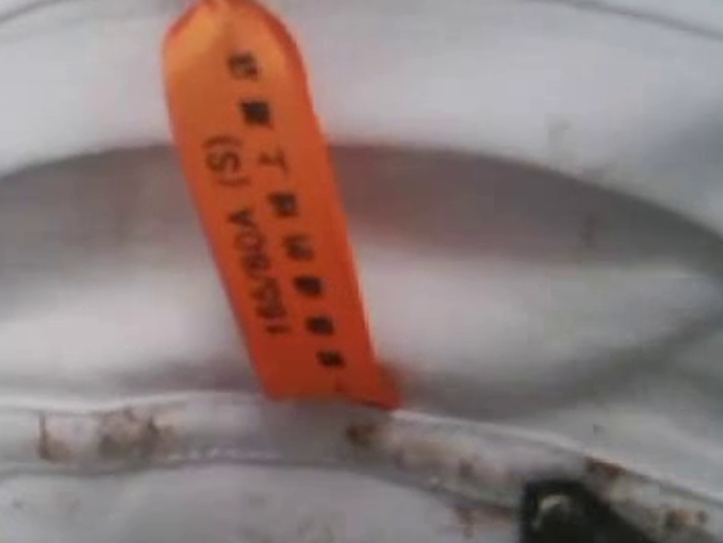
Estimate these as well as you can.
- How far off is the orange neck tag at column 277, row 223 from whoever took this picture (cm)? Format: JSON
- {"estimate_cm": 10.6}
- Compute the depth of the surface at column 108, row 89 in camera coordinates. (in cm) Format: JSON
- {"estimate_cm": 10.7}
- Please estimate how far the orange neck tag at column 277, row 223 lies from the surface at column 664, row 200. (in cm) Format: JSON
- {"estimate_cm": 3.8}
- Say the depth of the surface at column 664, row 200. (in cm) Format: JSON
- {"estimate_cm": 10.5}
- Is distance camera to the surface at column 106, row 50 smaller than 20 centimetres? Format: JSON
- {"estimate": true}
